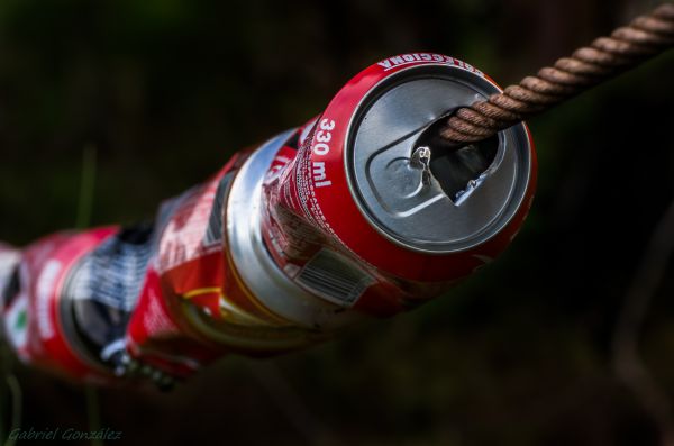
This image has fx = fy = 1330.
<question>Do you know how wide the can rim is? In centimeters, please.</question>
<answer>5.3 cm</answer>
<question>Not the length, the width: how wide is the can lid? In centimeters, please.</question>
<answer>5.2 cm</answer>
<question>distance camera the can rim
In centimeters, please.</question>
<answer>37.2 cm</answer>
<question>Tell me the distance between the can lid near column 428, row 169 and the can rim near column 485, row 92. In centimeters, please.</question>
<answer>2.8 cm</answer>
